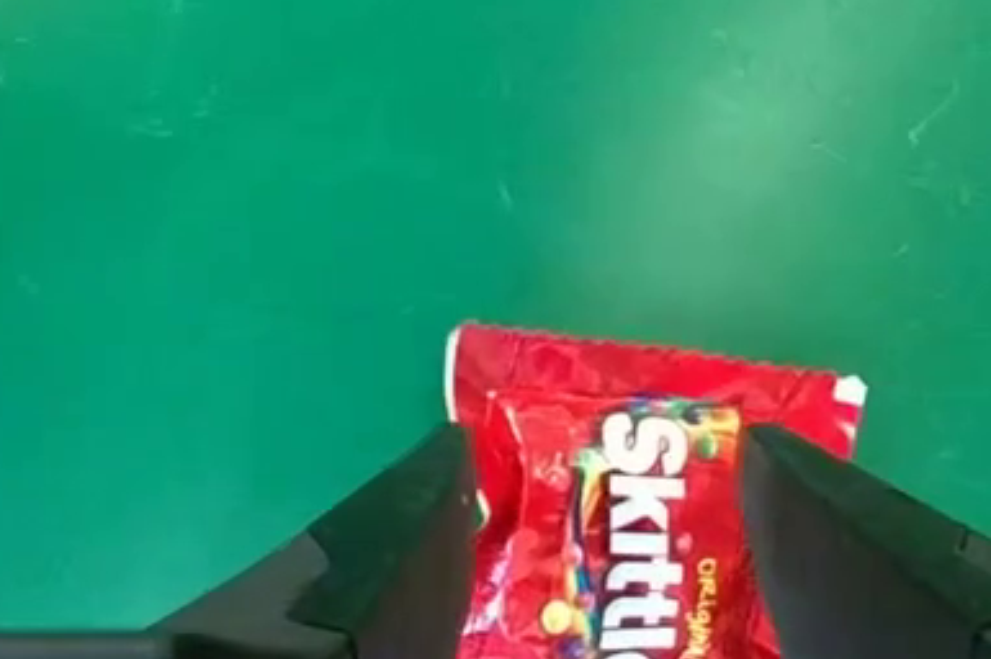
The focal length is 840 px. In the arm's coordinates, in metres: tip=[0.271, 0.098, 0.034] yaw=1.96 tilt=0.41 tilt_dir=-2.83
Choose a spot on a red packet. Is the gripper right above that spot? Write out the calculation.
Red packet: pixel (629, 534)
Where the gripper would land: (600, 448)
Gap right in the picture ≈ 0.005 m
Gap up in the picture ≈ -0.014 m
Picture right, in the arm's axes = (cos(yaw), sin(yaw)) = (cos(1.96), sin(1.96)) = (-0.379, 0.925)
Picture up, in the arm's axes = (-sin(yaw), cos(yaw)) = (-0.925, -0.379)
Move = gap right × picture right + gap up × picture up = 0.005 × (-0.379, 0.925) + (-0.014) × (-0.925, -0.379) = (0.011, 0.010) m
New position = tip + move = (0.271, 0.098) + (0.011, 0.010) = (0.282, 0.108) m
Distance to move = √(0.011² + 0.010²) = 0.015 m
Lined up (within 0.02 m)? 0.015 < 0.02, so yes
